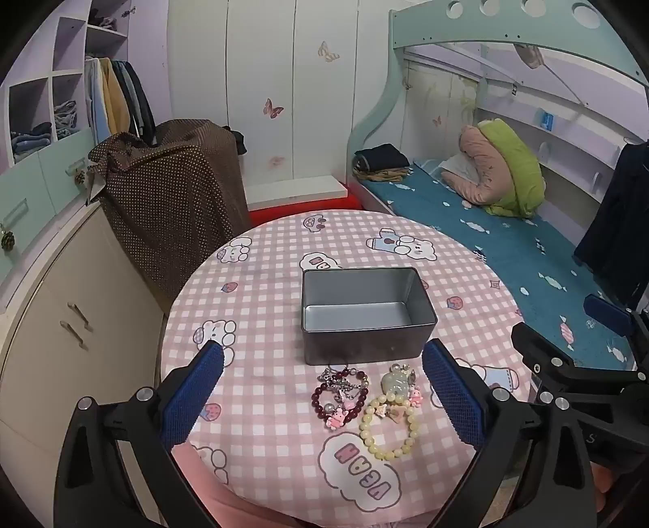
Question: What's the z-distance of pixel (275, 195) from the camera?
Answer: approx. 55.7 inches

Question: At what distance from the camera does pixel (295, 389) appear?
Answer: approx. 10.1 inches

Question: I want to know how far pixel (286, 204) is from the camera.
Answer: approx. 54.7 inches

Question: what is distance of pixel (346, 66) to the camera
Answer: approx. 46.7 inches

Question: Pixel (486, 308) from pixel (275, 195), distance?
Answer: approx. 51.6 inches

